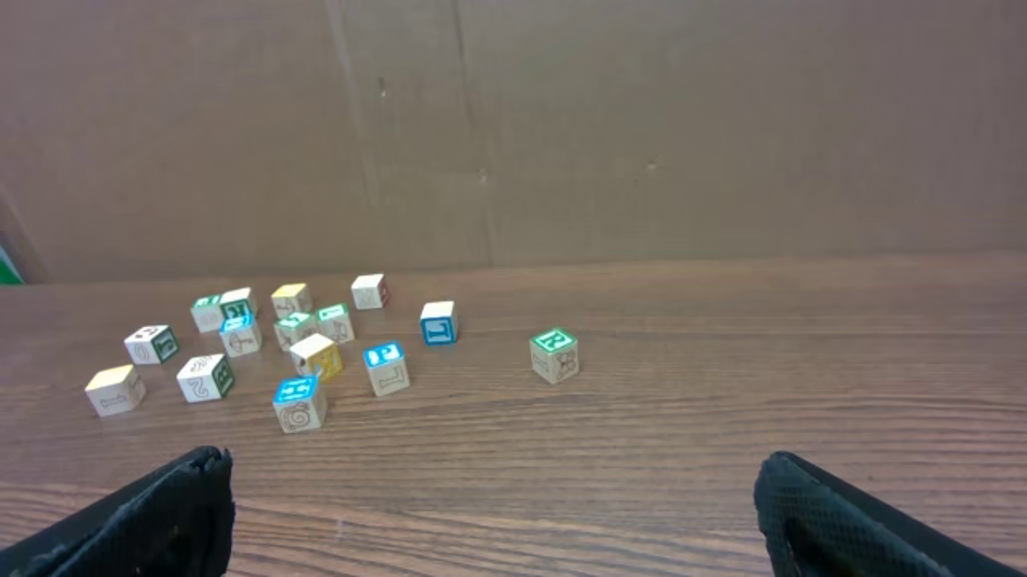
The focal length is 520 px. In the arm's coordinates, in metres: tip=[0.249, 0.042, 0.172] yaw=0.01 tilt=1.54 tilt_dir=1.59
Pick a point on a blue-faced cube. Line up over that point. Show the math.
Blue-faced cube: at (300, 403)
Spot straight below the gripper: below the image
Gap right in the image: about -0.180 m
Gap up in the image: about 0.241 m
Image right, in the arm's axes = (cos(yaw), sin(yaw)) = (cos(0.01), sin(0.01)) = (1.000, 0.010)
Image up, in the arm's axes = (-sin(yaw), cos(yaw)) = (-0.010, 1.000)
Move = gap right * image right + gap up * image up = -0.180 * (1.000, 0.010) + 0.241 * (-0.010, 1.000) = (-0.182, 0.239) m
Goal = tip + move = (0.249, 0.042) + (-0.182, 0.239) = (0.067, 0.281) m
Distance to move = sqrt((-0.182)^2 + 0.239^2) = 0.300 m
Already lined up (within 0.02 m)? 0.300 >= 0.02, so no
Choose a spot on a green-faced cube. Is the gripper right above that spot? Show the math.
Green-faced cube: at (554, 345)
Spot straight below the gripper: below the image
Gap right in the image: about 0.015 m
Gap up in the image: about 0.283 m
Image right, in the arm's axes = (cos(yaw), sin(yaw)) = (cos(0.01), sin(0.01)) = (1.000, 0.010)
Image up, in the arm's axes = (-sin(yaw), cos(yaw)) = (-0.010, 1.000)
Move = gap right * image right + gap up * image up = 0.015 * (1.000, 0.010) + 0.283 * (-0.010, 1.000) = (0.012, 0.283) m
Goal = tip + move = (0.249, 0.042) + (0.012, 0.283) = (0.261, 0.325) m
Distance to move = sqrt(0.012^2 + 0.283^2) = 0.283 m
Lined up (within 0.02 m)? 0.283 >= 0.02, so no
